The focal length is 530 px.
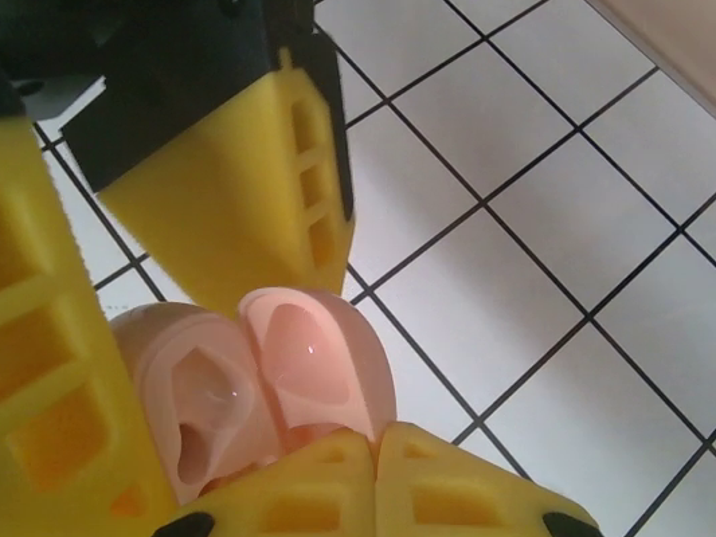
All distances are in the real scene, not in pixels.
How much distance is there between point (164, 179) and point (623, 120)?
0.381 meters

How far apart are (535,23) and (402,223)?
0.688 feet

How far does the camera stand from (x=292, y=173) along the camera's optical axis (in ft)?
0.321

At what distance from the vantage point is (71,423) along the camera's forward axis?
0.201ft

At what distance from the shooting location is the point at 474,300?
331 millimetres

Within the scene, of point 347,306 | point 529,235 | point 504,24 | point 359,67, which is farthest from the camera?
point 504,24

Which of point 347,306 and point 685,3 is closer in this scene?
point 347,306

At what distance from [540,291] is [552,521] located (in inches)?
11.49

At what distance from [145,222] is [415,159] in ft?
0.889

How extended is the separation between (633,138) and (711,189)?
0.066m

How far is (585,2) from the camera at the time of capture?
429 mm

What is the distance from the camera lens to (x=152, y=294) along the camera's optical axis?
312 mm

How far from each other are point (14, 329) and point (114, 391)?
0.046 feet

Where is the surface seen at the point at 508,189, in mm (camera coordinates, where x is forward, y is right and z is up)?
(359, 103, 54)

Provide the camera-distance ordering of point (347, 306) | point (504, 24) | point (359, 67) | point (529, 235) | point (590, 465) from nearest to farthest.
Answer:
point (347, 306), point (590, 465), point (529, 235), point (359, 67), point (504, 24)

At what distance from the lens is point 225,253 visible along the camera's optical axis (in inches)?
4.23

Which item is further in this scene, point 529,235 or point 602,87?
point 602,87

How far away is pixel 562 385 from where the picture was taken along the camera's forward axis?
318 millimetres

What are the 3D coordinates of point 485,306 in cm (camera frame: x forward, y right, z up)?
(33.0, 8.0, -2.4)

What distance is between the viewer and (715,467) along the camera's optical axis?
1.018 ft

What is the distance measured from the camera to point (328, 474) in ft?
0.241

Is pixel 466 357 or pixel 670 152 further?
pixel 670 152

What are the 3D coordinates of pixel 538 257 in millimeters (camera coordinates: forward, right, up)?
(345, 118, 8)
